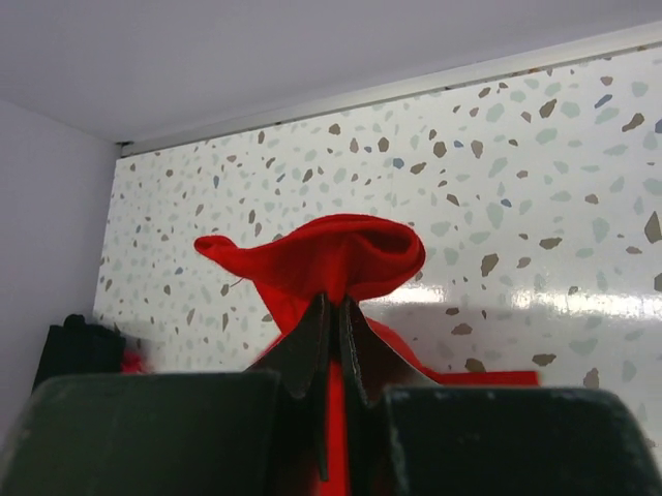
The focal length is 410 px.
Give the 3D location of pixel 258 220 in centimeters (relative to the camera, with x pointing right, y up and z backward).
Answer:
(-11.4, 4.8, -57.3)

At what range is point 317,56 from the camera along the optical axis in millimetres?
467

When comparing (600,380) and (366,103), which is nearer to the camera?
(600,380)

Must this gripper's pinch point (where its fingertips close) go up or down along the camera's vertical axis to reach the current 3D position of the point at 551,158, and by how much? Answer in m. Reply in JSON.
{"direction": "up", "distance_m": 0.110}

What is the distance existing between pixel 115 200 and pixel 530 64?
72.8 centimetres

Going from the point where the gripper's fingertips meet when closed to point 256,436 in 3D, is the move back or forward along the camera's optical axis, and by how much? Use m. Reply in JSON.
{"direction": "back", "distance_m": 0.117}

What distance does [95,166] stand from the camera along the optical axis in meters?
0.793

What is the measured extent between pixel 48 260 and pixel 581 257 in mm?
823

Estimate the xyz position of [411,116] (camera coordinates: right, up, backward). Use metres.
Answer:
(0.084, 0.161, -0.473)

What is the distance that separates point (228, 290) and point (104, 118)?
39.0cm

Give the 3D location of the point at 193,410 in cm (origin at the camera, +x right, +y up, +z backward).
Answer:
(-1.2, -1.2, -3.2)

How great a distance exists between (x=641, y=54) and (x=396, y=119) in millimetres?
238

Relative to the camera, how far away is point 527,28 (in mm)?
392

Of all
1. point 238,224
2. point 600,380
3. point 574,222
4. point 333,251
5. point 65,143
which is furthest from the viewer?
point 65,143

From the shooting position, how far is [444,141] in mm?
447

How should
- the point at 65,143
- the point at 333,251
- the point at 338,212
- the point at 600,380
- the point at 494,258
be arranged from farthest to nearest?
the point at 65,143, the point at 338,212, the point at 494,258, the point at 600,380, the point at 333,251

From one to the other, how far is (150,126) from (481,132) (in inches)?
22.20

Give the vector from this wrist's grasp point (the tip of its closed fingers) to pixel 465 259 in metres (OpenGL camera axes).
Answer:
(0.131, 0.012, -0.267)

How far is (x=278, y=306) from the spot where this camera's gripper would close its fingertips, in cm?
2.3

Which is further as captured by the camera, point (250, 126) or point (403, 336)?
point (250, 126)

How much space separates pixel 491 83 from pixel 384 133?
0.129 m

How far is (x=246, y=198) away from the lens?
0.591m

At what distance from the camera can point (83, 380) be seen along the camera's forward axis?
3.4 cm

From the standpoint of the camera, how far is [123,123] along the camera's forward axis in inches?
27.84

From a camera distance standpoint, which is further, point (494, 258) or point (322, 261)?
point (494, 258)

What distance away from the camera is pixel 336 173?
51.6cm

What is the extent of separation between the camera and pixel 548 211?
38.3 cm
